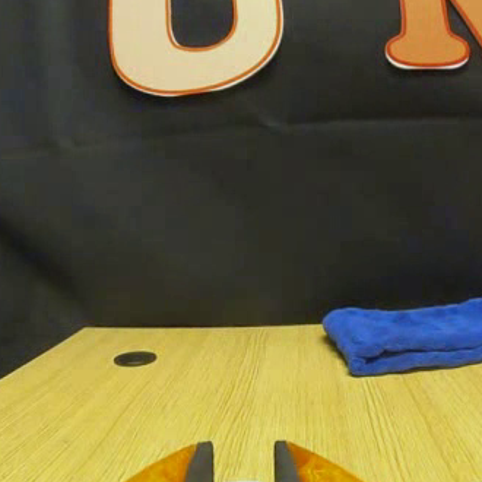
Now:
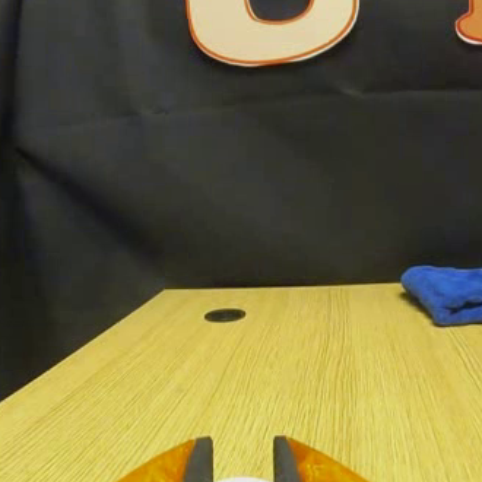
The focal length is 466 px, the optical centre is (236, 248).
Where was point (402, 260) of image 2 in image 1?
[323, 303]
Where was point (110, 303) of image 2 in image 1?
[30, 338]
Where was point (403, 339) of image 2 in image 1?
[313, 391]
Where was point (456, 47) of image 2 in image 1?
[386, 72]
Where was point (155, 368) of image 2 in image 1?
[47, 416]
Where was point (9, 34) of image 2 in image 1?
out of view
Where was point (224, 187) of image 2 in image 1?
[139, 223]
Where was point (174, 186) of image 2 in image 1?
[90, 220]
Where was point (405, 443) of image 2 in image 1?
out of view
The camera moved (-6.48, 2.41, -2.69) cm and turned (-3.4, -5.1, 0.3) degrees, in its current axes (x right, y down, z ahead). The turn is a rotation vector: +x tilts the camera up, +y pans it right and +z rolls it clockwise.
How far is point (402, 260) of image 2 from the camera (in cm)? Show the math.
Same point in image 1: (323, 303)
Lens distortion: too large to triangulate
Estimated depth: about 68.0 cm
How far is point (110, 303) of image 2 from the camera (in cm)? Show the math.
Same point in image 1: (30, 338)
Lens distortion: too large to triangulate
Estimated depth: about 83.5 cm
